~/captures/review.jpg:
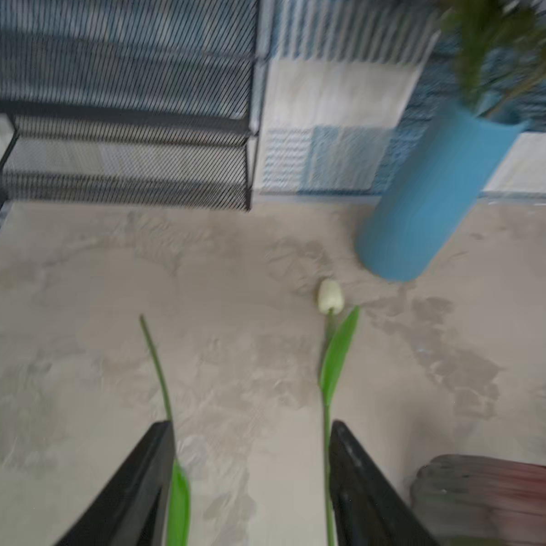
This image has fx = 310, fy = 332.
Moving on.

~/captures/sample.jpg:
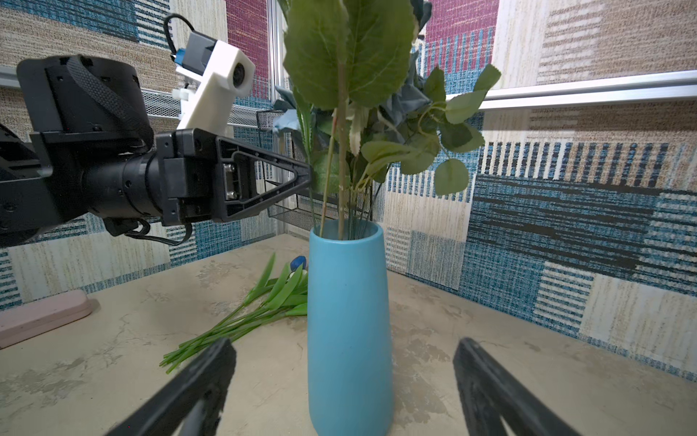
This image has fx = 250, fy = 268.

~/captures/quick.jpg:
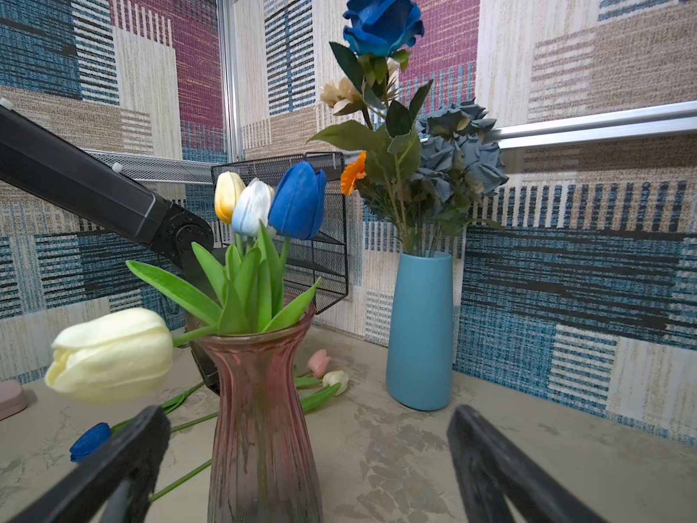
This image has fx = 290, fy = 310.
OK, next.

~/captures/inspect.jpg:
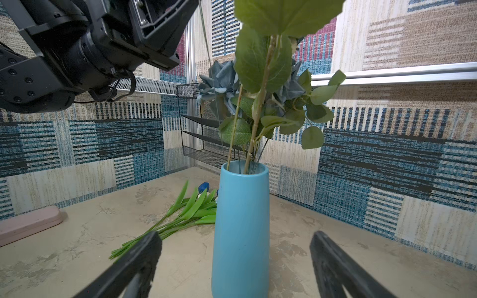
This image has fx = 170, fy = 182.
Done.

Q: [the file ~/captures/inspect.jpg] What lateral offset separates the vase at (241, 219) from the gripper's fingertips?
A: Just about 1.0 cm to the right.
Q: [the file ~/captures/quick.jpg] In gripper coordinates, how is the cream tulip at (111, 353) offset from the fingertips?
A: 7.6 cm to the left, 0.5 cm up and 2.6 cm forward.
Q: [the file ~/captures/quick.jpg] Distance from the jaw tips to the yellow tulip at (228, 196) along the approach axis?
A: 19.8 cm forward.
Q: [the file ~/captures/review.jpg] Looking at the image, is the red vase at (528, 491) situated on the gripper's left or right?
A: Going by the photo, right.
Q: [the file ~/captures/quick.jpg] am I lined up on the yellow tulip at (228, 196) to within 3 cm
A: Nope
